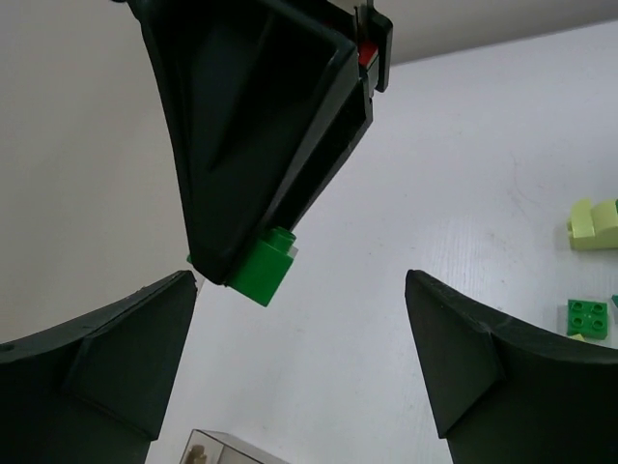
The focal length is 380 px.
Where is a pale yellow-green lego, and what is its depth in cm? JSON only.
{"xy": [593, 226], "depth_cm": 38.3}
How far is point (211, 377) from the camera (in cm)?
54.2
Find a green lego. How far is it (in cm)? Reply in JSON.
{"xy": [265, 268], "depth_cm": 12.4}
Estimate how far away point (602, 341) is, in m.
0.362
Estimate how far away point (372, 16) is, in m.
0.112
